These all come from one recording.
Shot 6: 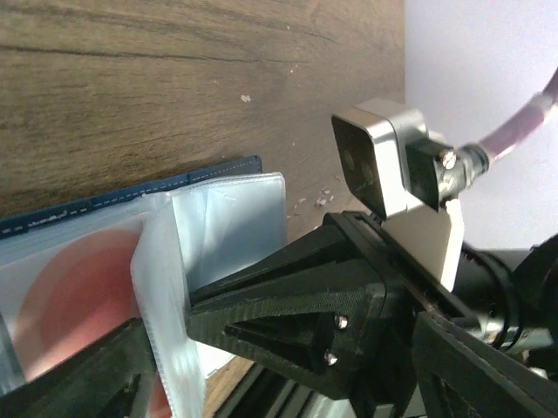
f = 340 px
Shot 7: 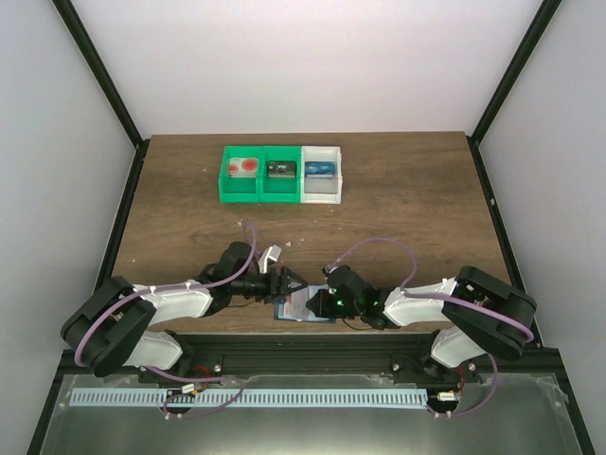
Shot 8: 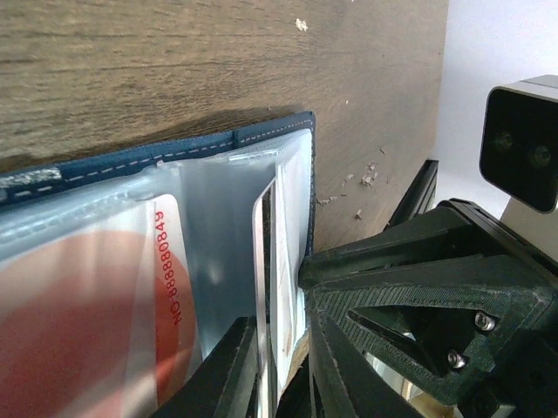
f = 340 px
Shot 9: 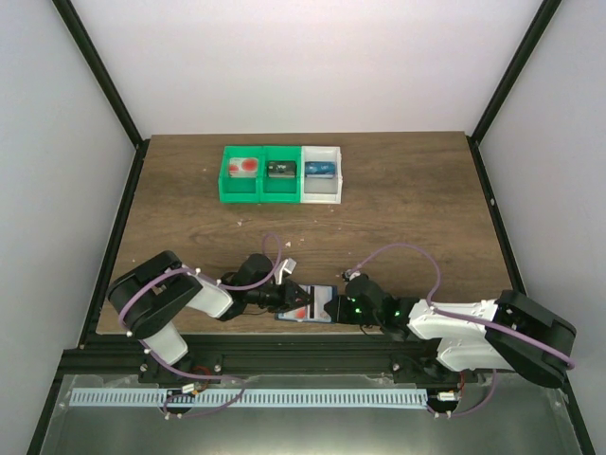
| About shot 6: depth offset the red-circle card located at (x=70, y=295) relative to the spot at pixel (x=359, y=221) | -8 cm |
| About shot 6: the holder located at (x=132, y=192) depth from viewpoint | 13 cm |
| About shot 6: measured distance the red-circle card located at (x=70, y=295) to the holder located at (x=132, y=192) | 4 cm |
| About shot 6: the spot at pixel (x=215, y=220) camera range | 16 cm |
